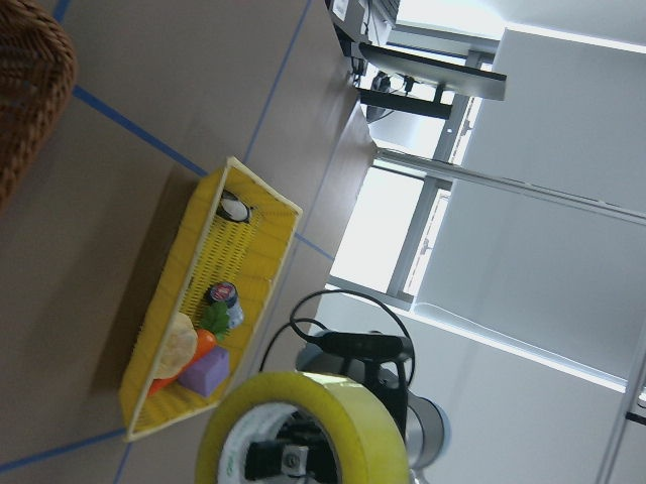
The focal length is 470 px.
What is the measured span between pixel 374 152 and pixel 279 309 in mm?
654

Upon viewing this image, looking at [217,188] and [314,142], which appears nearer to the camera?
[217,188]

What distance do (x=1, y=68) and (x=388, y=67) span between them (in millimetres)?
908

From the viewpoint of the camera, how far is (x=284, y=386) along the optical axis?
0.869 feet

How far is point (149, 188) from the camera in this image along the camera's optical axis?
577 mm

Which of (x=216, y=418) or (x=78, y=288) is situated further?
(x=78, y=288)

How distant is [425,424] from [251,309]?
47.8 cm

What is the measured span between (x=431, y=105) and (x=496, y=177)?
0.36 metres

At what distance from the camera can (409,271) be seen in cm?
276.3

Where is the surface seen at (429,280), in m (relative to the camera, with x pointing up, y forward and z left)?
(-0.204, 2.592, -0.589)

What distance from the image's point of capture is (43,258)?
46.4 cm

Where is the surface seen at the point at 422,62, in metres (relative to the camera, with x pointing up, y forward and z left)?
(0.386, 0.993, -0.211)

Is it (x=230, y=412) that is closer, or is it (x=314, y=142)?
(x=230, y=412)

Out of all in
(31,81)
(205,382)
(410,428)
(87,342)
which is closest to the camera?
(31,81)

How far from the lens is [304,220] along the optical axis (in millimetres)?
1127

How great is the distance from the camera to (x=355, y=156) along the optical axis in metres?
1.36

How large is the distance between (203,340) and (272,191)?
0.849ft

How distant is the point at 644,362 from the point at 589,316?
4.044 ft

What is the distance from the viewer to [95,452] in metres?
0.64

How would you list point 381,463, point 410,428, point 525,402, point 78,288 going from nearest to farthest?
point 381,463 < point 410,428 < point 78,288 < point 525,402

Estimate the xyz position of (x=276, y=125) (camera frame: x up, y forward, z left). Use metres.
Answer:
(0.212, 0.837, 0.084)

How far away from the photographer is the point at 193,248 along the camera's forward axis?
61.0 cm

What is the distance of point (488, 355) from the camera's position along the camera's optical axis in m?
2.41
